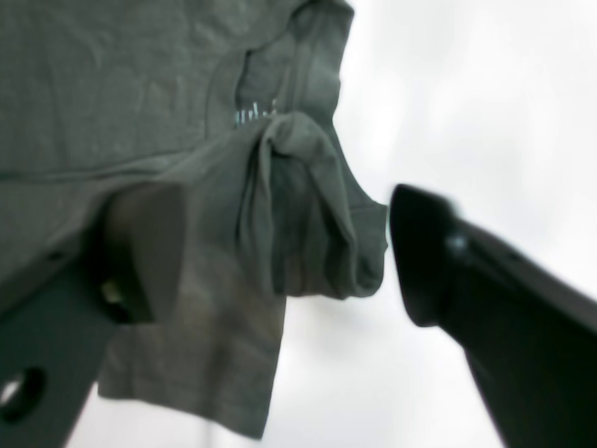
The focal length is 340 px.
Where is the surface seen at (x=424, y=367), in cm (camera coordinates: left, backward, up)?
(-7.3, -20.0, -8.3)

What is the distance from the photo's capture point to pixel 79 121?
0.218 metres

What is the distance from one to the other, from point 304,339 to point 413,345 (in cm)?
6.4

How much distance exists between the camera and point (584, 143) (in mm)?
198

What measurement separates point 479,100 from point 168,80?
18.9 cm

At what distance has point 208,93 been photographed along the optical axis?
21.2 centimetres

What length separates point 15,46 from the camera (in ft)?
0.771

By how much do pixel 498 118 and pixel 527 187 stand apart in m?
0.043

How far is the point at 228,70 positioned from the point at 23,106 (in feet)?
0.484

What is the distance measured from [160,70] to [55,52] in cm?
8.3

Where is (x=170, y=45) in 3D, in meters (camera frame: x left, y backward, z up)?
(0.083, -0.217, 0.116)

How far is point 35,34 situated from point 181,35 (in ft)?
0.371

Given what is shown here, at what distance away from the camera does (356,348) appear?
0.204 m

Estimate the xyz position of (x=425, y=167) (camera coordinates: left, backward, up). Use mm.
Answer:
(-73, -200, 33)

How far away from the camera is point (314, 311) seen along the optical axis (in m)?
0.206

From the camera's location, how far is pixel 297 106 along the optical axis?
0.208 m

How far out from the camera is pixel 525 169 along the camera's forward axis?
198mm

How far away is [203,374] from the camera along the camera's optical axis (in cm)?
20.8
